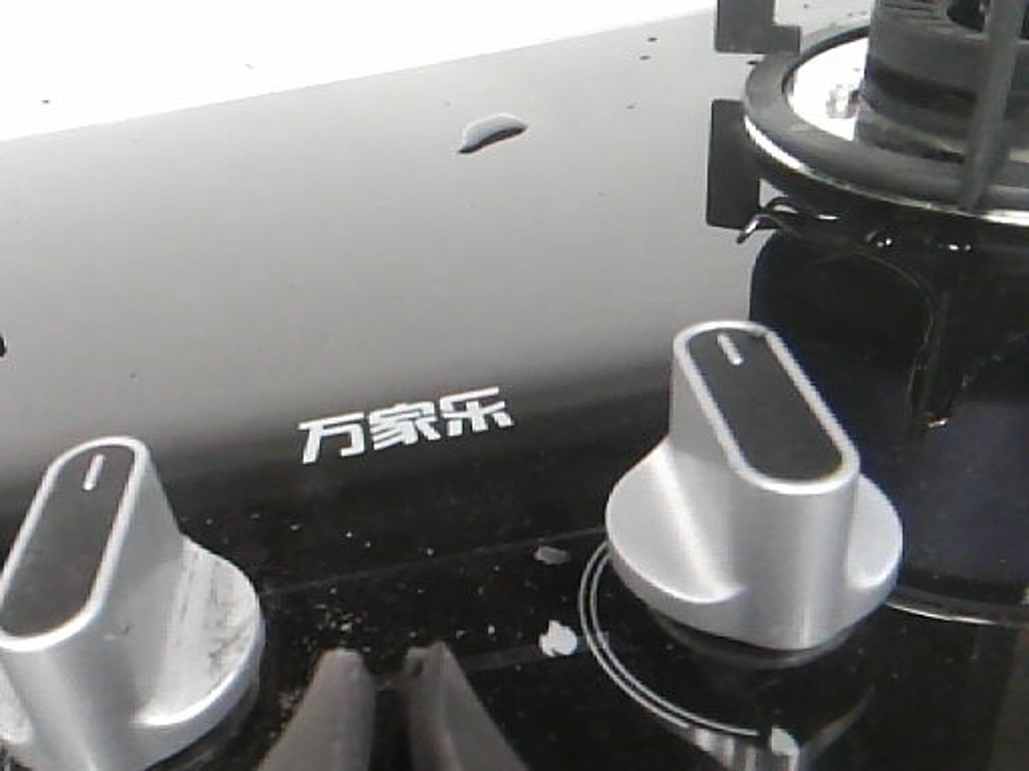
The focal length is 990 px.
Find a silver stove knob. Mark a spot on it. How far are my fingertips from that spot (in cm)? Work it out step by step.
Where the fingertips would meet: pixel (383, 723), depth: about 11.6 cm
Silver stove knob: pixel (125, 631), depth: about 13.3 cm
Ahead = object depth - fingertip depth = 13.3 - 11.6 = 1.7 cm
Right of the fingertips: about -3.5 cm
Down from the fingertips: about -0.8 cm
Distance = sqrt(ahead^2 + right^2 + down^2) = sqrt(1.7^2 + (-3.5)^2 + (-0.8)^2) = 4.0 cm
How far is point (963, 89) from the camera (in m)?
0.269
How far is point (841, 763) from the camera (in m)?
0.139
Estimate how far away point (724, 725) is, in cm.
14.5
